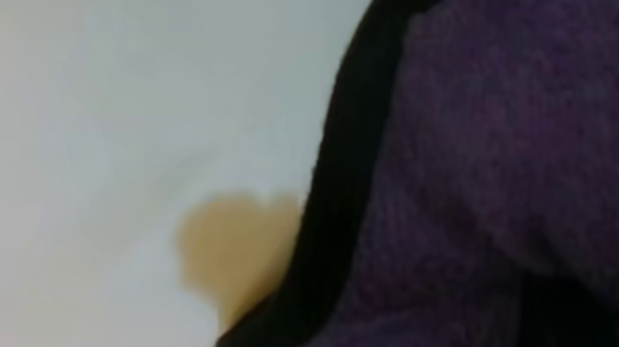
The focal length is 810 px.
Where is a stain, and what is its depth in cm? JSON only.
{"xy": [233, 242], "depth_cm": 14.8}
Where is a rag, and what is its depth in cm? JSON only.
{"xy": [539, 161], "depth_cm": 11.2}
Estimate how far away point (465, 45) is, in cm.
11.8
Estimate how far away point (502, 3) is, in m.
0.117
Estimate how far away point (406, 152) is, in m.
0.121
